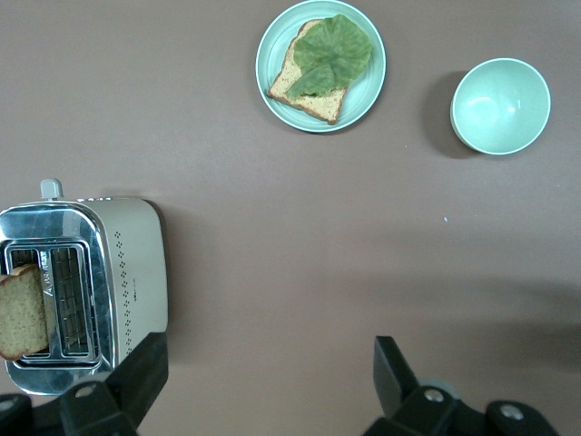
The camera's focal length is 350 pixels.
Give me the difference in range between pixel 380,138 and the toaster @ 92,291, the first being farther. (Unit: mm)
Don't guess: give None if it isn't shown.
126 millimeters.

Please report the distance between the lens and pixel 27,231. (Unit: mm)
It's roughly 433 millimeters from the lens.

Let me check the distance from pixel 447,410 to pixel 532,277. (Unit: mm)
The distance is about 585 millimeters.

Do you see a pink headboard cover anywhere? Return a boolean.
false

